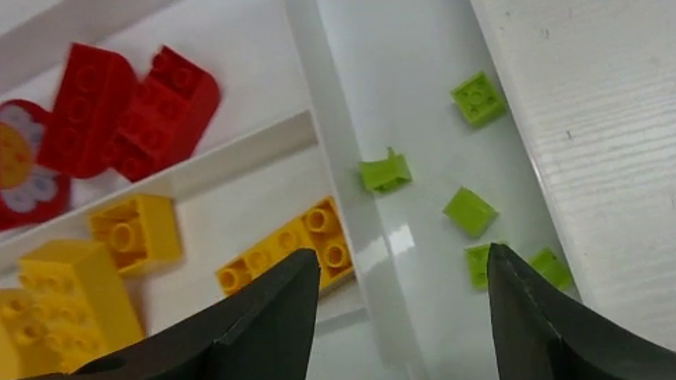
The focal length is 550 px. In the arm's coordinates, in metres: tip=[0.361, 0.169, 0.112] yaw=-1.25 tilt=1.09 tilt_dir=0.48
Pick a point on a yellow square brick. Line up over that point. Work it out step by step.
Yellow square brick: at (11, 351)
Where the gripper would land: (464, 269)
Error right in the picture ≈ -0.207 m
Error up in the picture ≈ -0.032 m
Picture right, in the arm's axes = (cos(yaw), sin(yaw)) = (cos(-1.25), sin(-1.25)) = (0.315, -0.949)
Picture up, in the arm's axes = (-sin(yaw), cos(yaw)) = (0.949, 0.315)
Move = error right * picture right + error up * picture up = -0.207 * (0.315, -0.949) + (-0.032) * (0.949, 0.315) = (-0.096, 0.186) m
Target = tip + move = (0.361, 0.169) + (-0.096, 0.186) = (0.265, 0.355) m
Distance to move = sqrt((-0.096)^2 + 0.186^2) = 0.209 m
Already lined up (within 0.02 m)? 0.209 >= 0.02, so no
